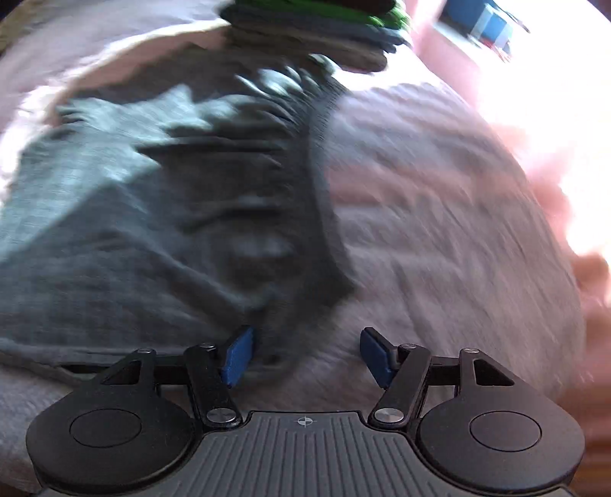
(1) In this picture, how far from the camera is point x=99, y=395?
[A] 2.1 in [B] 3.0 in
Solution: A
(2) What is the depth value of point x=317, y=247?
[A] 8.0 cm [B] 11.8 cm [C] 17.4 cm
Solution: C
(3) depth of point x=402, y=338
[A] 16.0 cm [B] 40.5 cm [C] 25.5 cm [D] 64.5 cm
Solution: A
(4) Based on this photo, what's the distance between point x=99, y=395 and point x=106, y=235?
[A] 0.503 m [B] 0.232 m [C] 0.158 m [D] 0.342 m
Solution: C
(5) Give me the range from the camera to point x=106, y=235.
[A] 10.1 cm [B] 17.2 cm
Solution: B
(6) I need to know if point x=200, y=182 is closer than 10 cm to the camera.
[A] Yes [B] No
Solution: B
